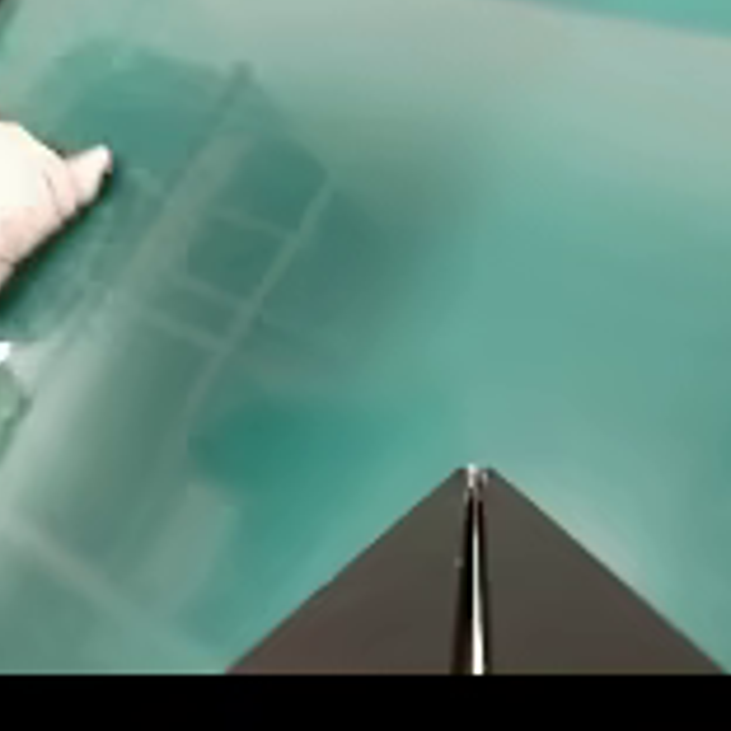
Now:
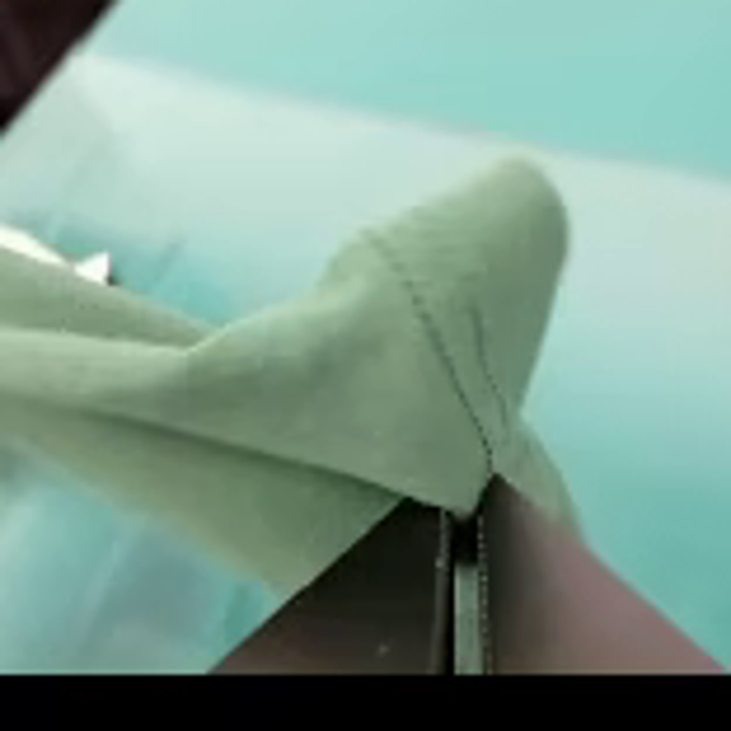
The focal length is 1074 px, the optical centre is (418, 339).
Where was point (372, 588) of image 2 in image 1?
on the gripper
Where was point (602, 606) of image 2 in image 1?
on the gripper
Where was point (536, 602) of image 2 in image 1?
on the gripper
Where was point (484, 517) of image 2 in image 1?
on the gripper
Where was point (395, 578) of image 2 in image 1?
on the gripper
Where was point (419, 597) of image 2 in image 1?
on the gripper
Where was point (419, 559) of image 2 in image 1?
on the gripper
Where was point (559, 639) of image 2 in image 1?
on the gripper
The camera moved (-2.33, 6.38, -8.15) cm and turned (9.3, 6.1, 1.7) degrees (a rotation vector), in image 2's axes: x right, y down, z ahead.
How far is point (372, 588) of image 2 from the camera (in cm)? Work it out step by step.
Match in image 1: it moves with the camera, so can't triangulate
Depth ≈ 12.2 cm
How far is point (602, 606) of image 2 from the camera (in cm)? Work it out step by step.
Match in image 1: it moves with the camera, so can't triangulate
Depth ≈ 11.9 cm
